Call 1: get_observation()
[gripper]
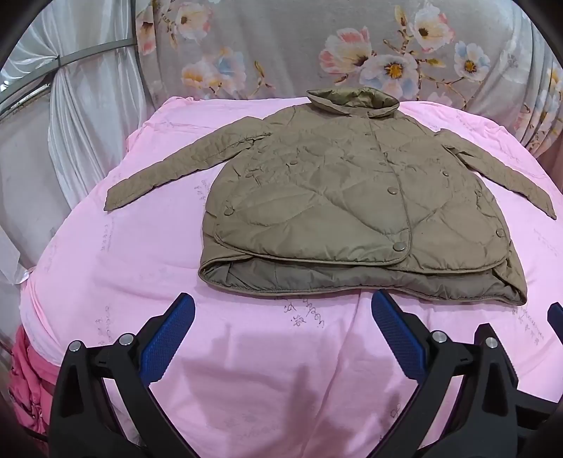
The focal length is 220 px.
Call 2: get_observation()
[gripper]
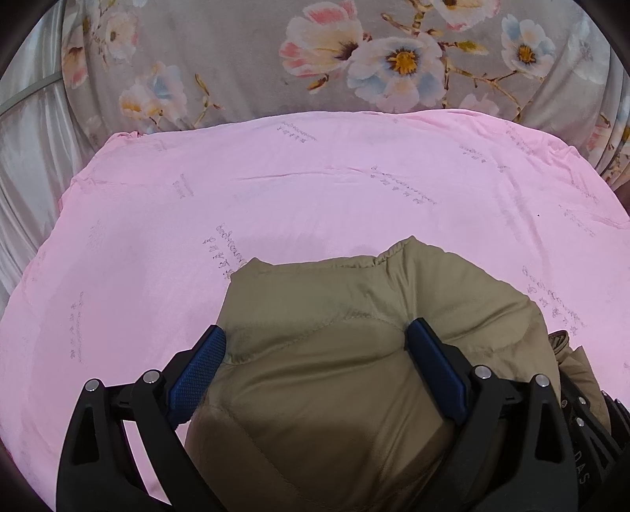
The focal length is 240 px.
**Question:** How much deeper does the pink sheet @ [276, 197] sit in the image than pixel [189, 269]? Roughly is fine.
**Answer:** 0.07 meters

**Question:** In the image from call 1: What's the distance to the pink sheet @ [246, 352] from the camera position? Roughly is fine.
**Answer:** 0.18 meters

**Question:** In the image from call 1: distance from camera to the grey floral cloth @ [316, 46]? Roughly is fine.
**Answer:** 0.51 meters

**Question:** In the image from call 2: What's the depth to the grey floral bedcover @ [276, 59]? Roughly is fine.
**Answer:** 0.38 meters

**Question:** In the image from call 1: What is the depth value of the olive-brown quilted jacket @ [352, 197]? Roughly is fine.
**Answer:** 0.24 meters

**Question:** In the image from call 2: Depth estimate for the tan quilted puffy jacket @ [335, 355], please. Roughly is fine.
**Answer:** 0.10 meters

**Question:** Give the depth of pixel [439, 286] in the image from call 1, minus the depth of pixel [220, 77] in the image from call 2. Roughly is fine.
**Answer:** -0.24 meters

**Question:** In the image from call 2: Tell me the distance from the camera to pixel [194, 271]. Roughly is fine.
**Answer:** 0.22 meters

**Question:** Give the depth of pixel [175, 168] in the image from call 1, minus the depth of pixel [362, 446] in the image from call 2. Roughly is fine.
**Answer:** 0.36 meters

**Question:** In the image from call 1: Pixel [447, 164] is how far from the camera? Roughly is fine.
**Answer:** 0.28 meters

